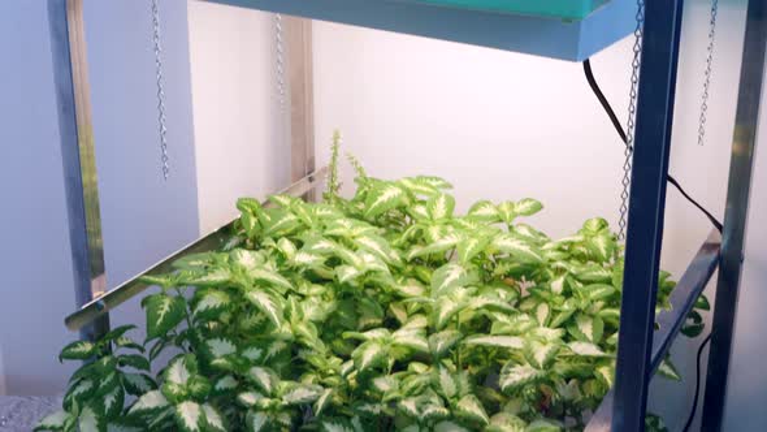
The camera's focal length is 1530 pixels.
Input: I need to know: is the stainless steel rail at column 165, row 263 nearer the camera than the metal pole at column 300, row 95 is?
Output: Yep
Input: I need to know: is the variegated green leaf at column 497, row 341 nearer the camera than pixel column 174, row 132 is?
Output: Yep
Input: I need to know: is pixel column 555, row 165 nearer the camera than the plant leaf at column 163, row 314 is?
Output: Nope
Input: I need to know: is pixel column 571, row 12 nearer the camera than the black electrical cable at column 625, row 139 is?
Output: Yep
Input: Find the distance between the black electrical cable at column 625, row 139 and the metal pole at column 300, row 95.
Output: Around 678 millimetres
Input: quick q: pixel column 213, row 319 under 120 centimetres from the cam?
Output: Nope
